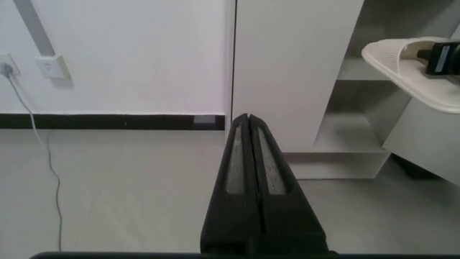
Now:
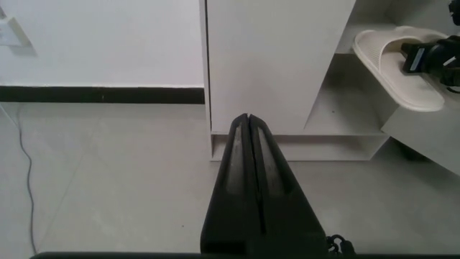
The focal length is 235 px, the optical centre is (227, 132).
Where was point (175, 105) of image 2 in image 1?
[191, 131]
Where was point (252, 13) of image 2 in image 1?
[271, 46]
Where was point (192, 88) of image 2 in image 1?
[210, 115]
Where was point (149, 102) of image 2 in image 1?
[168, 128]
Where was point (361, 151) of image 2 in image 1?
[366, 169]
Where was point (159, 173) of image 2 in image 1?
[180, 191]
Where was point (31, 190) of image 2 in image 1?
[59, 207]
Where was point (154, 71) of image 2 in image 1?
[175, 100]
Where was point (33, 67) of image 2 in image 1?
[68, 97]
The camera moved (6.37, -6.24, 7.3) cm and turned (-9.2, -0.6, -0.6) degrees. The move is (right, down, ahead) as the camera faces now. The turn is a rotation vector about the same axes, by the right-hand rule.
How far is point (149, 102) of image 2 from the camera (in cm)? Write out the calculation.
In image 1: (168, 128)
Lens distortion: small
Without the rotation = (168, 128) rotated by (9.2, 0.6, 0.6) degrees = (170, 89)
Disparity in x = 170 − 149 = 21 px
Pixels from centre = 170 − 227 = -57 px
Depth = (focal length × move right − pixels from centre × move ahead) ÷ disparity = (235 × 6.37 − (-57) × 7.3) ÷ 21 = (1496.95 − (-416.1)) ÷ 21 = 1913.05 ÷ 21 = 91.1 cm
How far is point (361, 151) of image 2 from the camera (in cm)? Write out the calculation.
In image 1: (366, 169)
Lens distortion: small
Without the rotation = (366, 169) rotated by (9.2, 0.6, 0.6) degrees = (367, 133)
Disparity in y = 133 − 151 = -18 px
Pixels from centre = 133 − 132 = 1 px
Depth = (focal length × move down − pixels from centre × move ahead) ÷ disparity = (235 × (-6.24) − 1 × 7.3) ÷ (-18) = (-1466.4 − 7.3) ÷ (-18) = -1473.7 ÷ (-18) = 81.9 cm
